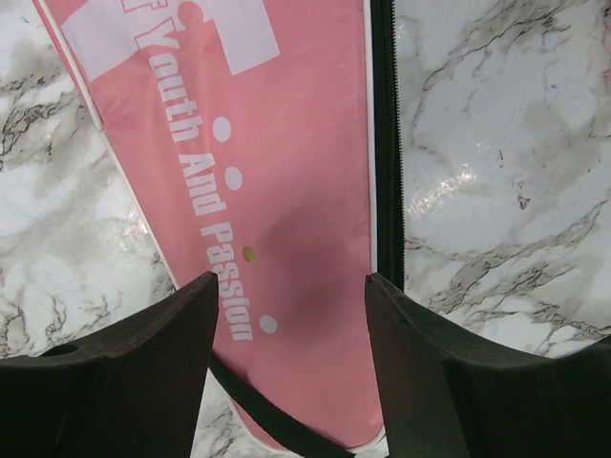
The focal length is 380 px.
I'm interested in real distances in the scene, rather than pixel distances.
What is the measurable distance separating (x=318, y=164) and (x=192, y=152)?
0.215ft

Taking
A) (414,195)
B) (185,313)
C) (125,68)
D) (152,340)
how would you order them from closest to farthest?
(152,340) → (185,313) → (125,68) → (414,195)

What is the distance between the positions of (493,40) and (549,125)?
57mm

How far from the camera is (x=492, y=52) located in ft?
0.652

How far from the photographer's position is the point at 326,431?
217 millimetres

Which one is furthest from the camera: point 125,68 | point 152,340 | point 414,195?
point 414,195

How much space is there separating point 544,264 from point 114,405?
239 mm

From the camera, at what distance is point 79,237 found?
0.224 m

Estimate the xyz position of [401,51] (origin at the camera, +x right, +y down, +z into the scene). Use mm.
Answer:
(50, -98, 199)

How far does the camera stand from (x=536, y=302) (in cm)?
23.1

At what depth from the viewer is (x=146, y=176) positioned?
0.198m

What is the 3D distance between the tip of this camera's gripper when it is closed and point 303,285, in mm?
47

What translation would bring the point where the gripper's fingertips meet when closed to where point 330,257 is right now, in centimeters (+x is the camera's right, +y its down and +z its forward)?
(1.8, -0.7, 4.0)

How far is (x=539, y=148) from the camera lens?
0.210 m

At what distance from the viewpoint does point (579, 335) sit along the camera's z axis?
236 millimetres

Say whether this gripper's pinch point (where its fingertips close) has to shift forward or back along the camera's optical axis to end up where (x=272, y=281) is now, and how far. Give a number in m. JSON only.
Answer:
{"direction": "forward", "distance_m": 0.047}

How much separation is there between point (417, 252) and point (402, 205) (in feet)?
0.102

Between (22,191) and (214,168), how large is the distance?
0.406 ft

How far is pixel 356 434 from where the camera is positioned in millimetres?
216

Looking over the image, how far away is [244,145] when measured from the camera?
7.14 inches

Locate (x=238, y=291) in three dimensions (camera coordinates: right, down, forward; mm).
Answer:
(-38, 31, 203)

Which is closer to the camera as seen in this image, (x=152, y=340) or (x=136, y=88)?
(x=152, y=340)

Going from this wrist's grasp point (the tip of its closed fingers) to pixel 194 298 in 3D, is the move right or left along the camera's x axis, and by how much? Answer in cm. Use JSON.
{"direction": "left", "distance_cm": 2.9}

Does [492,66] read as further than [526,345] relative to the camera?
No

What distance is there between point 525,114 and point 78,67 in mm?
245

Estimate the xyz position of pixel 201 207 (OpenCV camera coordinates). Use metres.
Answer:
(-0.055, -0.014, 0.195)
